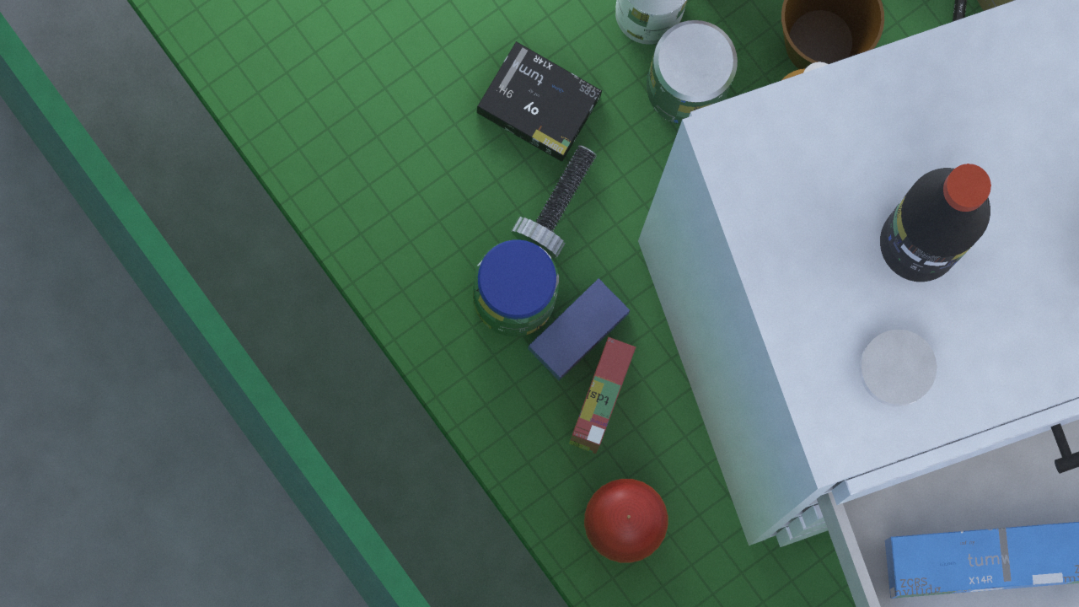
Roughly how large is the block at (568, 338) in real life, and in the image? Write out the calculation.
Physical span ≈ 8.9 cm
Opposite edges: (543, 363), (614, 295)
Span in the image = √((614 − 543)² + (363 − 295)²) = 98 px
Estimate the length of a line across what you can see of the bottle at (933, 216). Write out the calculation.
Physical span ≈ 5.8 cm
Opposite edges: (906, 193), (969, 247)
Span in the image = √((969 − 906)² + (247 − 193)²) = 83 px
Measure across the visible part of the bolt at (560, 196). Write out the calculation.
Physical span ≈ 10.2 cm
Opposite edges: (534, 243), (588, 149)
Span in the image = √((588 − 534)² + (243 − 149)²) = 108 px
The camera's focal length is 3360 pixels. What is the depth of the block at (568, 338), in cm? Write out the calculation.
Depth = focal length × physical span ÷ span in the image = 3360 × 8.9 ÷ 98 = 305.1 cm
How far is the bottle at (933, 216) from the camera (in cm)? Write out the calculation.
Depth = focal length × physical span ÷ span in the image = 3360 × 5.8 ÷ 83 = 234.8 cm
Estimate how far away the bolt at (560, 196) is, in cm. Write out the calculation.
Depth = focal length × physical span ÷ span in the image = 3360 × 10.2 ÷ 108 = 317.3 cm
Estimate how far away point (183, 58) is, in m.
3.056
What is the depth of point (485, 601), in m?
3.644
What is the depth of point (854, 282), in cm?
249.2
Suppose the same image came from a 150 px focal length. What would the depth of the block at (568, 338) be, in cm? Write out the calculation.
Depth = focal length × physical span ÷ span in the image = 150 × 8.9 ÷ 98 = 13.6 cm
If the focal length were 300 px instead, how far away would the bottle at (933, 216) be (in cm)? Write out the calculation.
Depth = focal length × physical span ÷ span in the image = 300 × 5.8 ÷ 83 = 21.0 cm
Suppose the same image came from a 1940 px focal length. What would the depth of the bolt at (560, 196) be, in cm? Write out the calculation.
Depth = focal length × physical span ÷ span in the image = 1940 × 10.2 ÷ 108 = 183.2 cm
